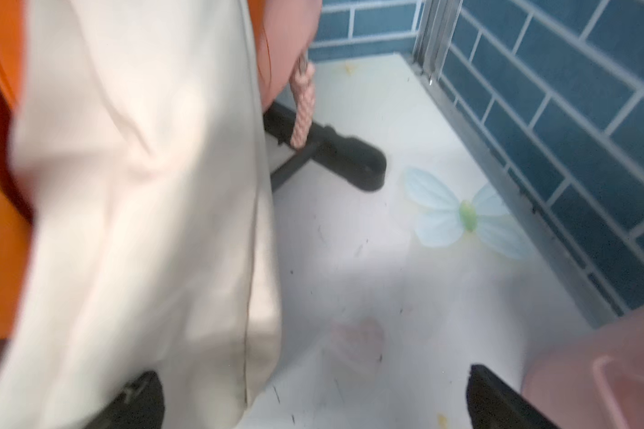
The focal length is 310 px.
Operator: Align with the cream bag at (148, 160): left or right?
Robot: left
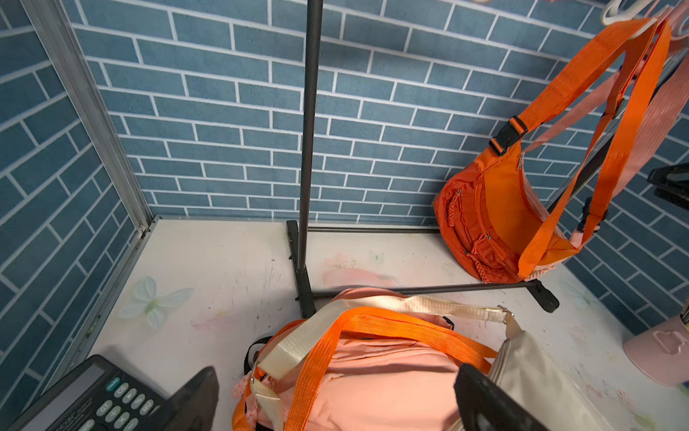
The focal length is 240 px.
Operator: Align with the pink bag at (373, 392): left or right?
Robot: right
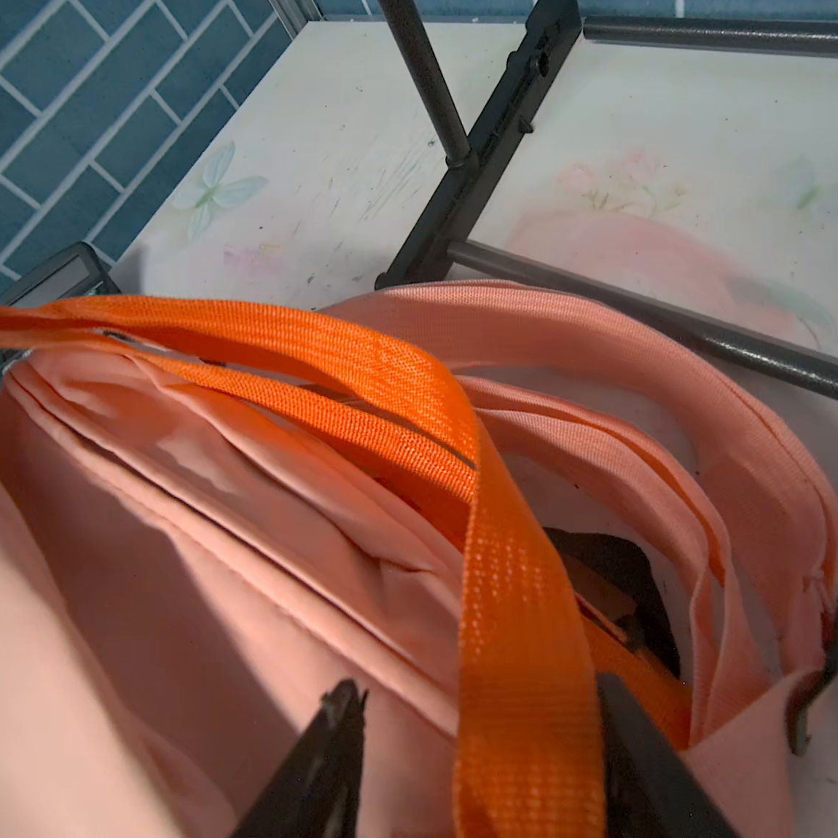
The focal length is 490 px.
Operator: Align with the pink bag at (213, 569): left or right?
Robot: left
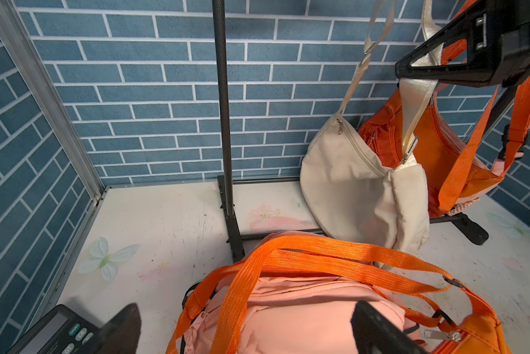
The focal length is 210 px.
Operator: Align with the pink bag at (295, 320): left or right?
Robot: right
